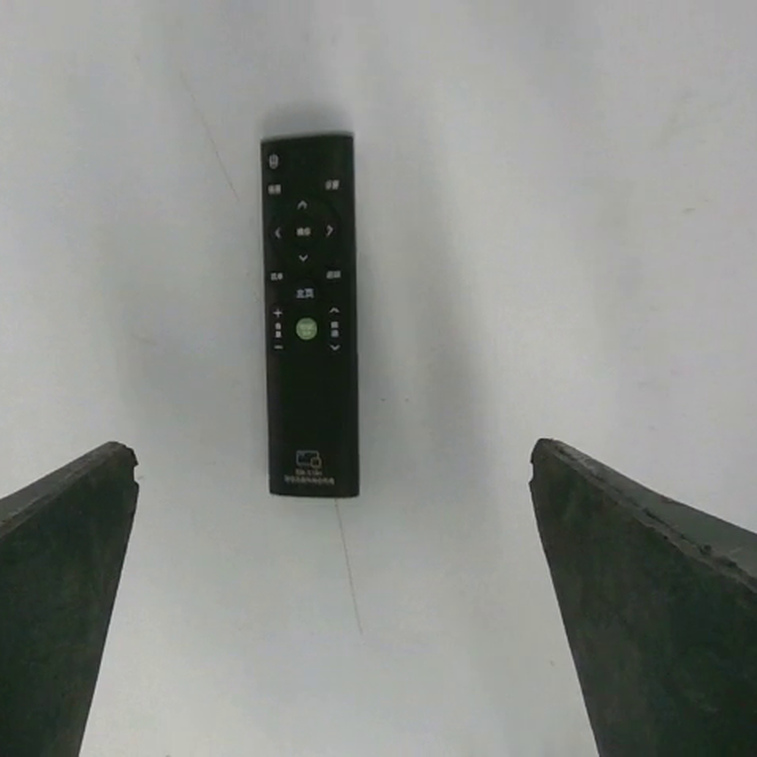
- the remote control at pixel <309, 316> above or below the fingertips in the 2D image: above
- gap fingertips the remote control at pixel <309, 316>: 0.14 m
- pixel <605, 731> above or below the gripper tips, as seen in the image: below
